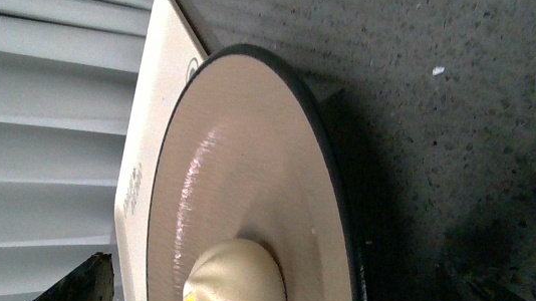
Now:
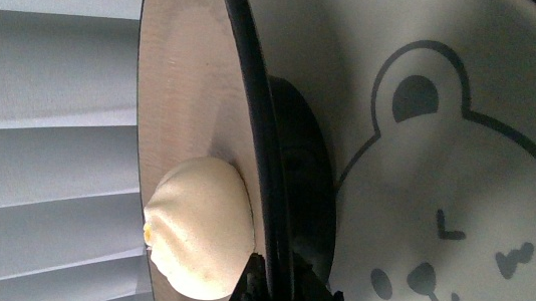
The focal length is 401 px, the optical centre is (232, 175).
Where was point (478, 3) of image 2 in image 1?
[197, 43]
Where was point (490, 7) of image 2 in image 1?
[198, 43]
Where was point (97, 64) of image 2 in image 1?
[92, 91]
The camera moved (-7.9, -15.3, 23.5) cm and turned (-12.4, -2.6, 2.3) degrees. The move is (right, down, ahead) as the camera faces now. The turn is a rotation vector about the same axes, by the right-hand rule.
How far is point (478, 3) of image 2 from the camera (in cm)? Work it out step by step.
Same point in image 1: (197, 43)
Lens distortion: small
Corrected for the turn = (197, 43) rotated by (12.4, 2.6, -2.3) degrees = (205, -60)
Parallax in x = 205 - 478 = -273 px
Pixels from centre = 205 - 232 = -27 px
Depth = (focal length × move right - pixels from centre × move ahead) / parallax = (401 × (-7.9) - (-27) × 23.5) / (-273) = (-3167.9 - (-634.5)) / (-273) = -2533.4 / (-273) = 9.3 cm
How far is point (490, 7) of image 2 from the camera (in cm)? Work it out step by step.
Same point in image 1: (198, 43)
Lens distortion: small
Corrected for the turn = (198, 43) rotated by (12.4, 2.6, -2.3) degrees = (206, -60)
Parallax in x = 206 - 490 = -284 px
Pixels from centre = 206 - 232 = -26 px
Depth = (focal length × move right - pixels from centre × move ahead) / parallax = (401 × (-7.9) - (-26) × 23.5) / (-284) = (-3167.9 - (-611)) / (-284) = -2556.9 / (-284) = 9.0 cm
